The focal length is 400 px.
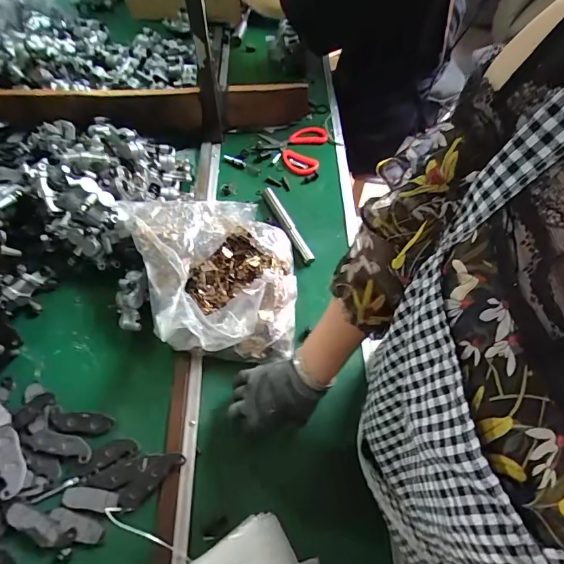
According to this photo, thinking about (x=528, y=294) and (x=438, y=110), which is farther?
(x=438, y=110)

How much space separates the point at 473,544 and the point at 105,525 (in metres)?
0.452

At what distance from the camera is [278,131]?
89.5 centimetres

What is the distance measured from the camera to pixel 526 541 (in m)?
0.200

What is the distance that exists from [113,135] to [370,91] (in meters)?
0.758

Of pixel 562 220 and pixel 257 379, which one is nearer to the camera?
pixel 562 220

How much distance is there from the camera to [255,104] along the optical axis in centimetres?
82.6

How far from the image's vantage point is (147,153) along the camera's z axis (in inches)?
30.01

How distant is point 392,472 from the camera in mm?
356

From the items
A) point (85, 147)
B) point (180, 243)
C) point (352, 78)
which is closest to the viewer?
point (180, 243)

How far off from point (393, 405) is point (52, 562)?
18.05 inches

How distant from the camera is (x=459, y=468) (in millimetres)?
230

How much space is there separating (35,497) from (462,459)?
1.781 feet

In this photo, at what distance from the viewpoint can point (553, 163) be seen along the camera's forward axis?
0.691ft

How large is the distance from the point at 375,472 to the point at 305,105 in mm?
766

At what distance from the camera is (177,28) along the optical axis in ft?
3.730

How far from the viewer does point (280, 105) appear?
85.1 cm

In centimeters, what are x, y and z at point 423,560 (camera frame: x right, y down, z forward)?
(13.5, 26.6, 38.7)

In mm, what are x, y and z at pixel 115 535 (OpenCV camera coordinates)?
(-202, 309, 498)

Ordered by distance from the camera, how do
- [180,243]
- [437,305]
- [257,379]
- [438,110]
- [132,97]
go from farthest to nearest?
[438,110] > [132,97] > [180,243] > [257,379] > [437,305]

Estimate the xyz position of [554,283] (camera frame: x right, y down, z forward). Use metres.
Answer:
(0.131, 0.000, 0.192)

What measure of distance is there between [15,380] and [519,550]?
0.676 m
